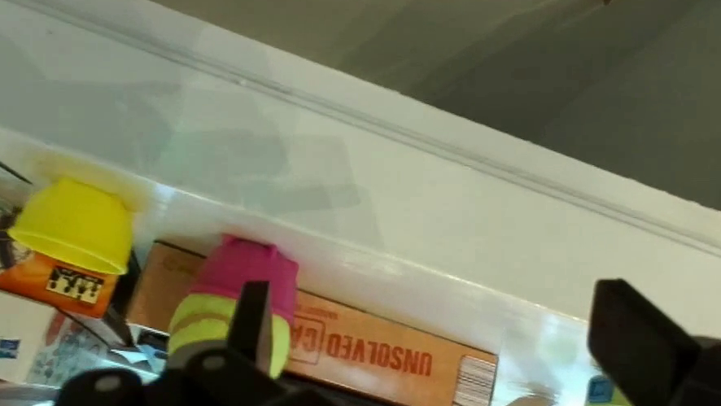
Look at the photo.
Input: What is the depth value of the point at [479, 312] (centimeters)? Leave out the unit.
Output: 33.3
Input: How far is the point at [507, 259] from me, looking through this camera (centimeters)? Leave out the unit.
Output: 30.5
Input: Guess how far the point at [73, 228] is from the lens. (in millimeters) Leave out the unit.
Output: 282
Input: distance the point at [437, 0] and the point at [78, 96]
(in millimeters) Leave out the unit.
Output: 503
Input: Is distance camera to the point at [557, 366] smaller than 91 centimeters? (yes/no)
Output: yes
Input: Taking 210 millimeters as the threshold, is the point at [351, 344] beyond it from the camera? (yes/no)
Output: yes
